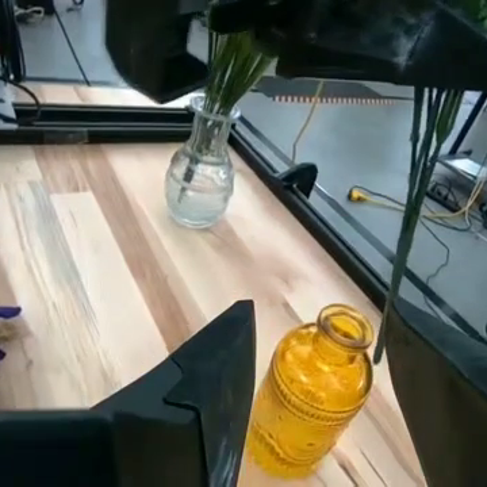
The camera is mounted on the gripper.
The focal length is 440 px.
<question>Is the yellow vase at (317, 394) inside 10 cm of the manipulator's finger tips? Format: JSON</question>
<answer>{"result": false}</answer>
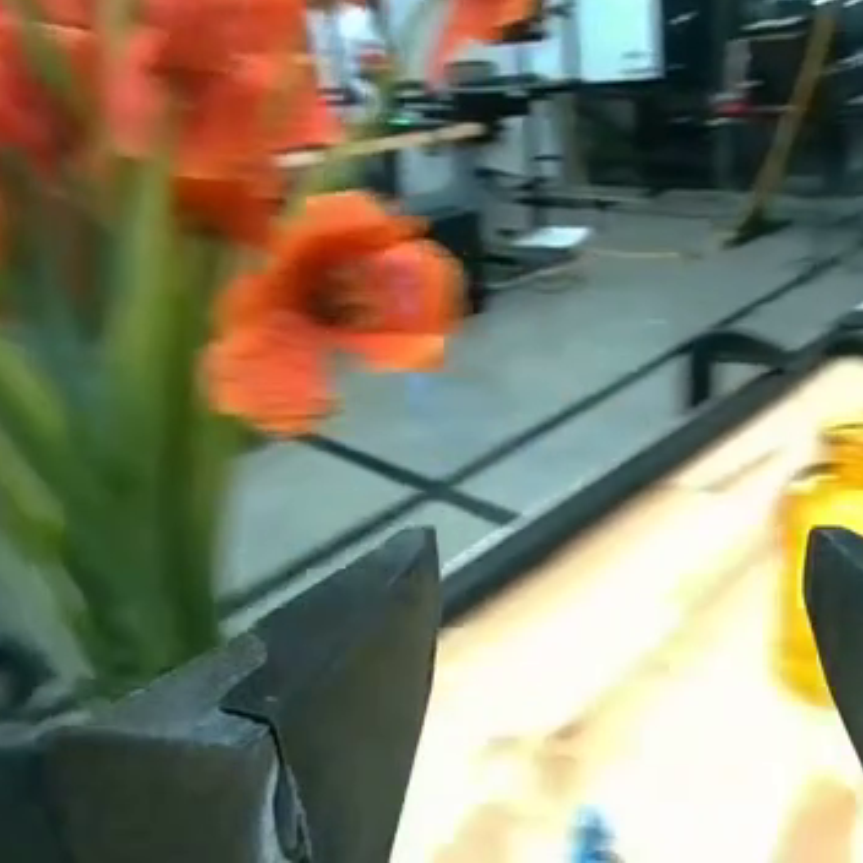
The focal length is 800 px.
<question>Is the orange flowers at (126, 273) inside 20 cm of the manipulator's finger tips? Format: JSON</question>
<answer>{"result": true}</answer>
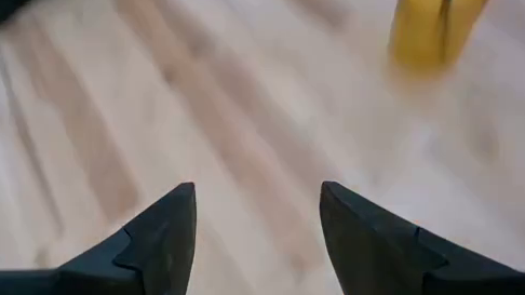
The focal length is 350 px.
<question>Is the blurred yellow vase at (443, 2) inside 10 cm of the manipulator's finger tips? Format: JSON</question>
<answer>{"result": false}</answer>
